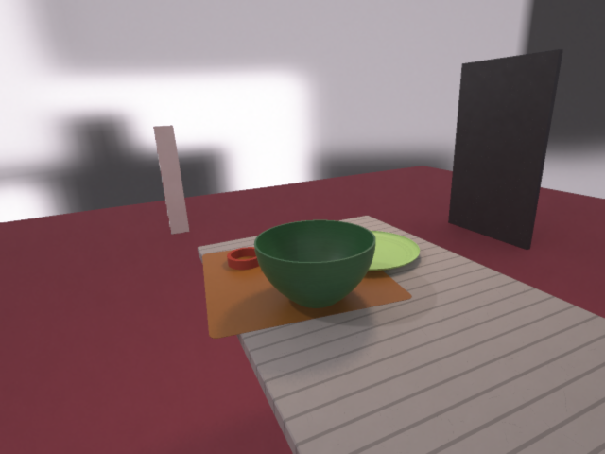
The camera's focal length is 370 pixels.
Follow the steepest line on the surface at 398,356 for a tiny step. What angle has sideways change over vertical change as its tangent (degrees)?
90°
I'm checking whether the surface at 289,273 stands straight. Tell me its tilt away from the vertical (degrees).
10°
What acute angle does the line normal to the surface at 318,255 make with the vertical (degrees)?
57°
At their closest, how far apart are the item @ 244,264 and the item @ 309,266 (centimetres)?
12 centimetres
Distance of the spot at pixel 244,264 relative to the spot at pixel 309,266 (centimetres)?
33 centimetres
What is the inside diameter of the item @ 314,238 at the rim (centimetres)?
23 centimetres
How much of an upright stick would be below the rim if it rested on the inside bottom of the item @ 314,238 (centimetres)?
12 centimetres
